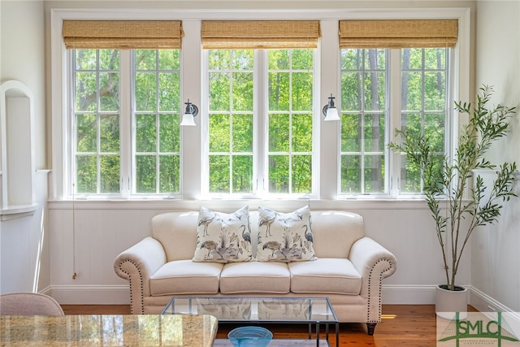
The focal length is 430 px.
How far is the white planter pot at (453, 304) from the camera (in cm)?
374.6
